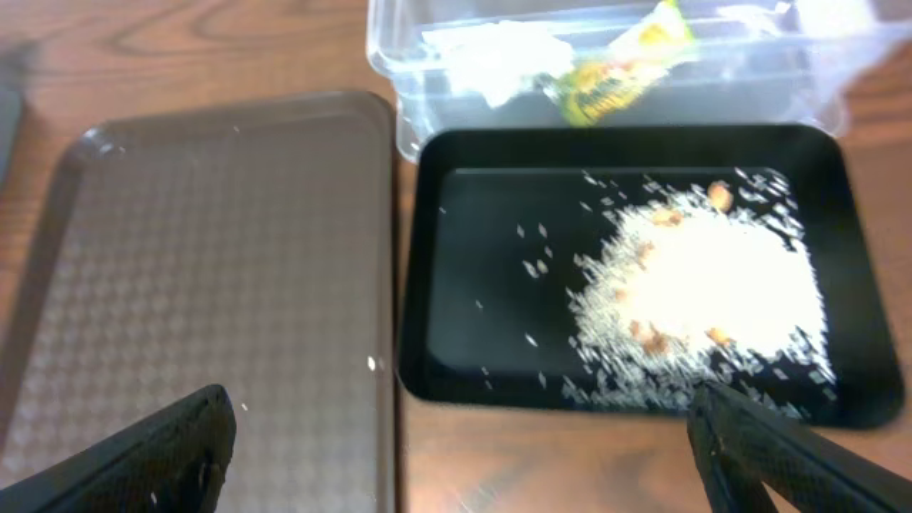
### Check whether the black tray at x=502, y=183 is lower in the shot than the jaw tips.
No.

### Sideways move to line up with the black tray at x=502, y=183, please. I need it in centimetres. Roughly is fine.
Right by 4cm.

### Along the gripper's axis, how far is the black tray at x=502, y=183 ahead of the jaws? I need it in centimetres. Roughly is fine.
27cm.

